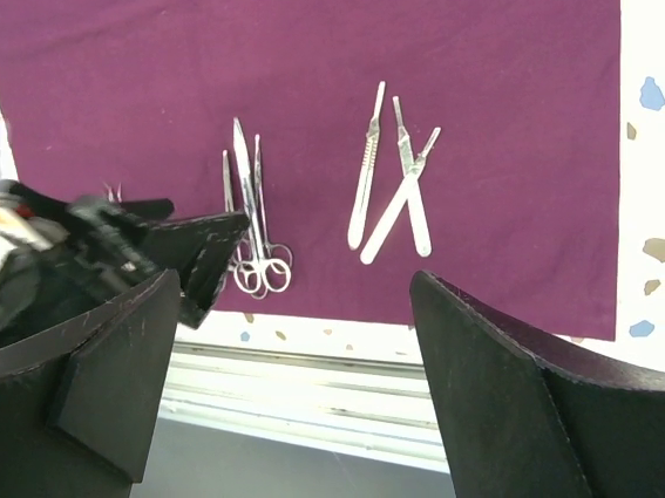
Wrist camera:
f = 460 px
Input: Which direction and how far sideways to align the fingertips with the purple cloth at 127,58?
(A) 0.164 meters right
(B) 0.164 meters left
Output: (B)
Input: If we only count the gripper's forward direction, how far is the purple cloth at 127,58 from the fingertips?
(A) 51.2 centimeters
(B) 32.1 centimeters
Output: (B)
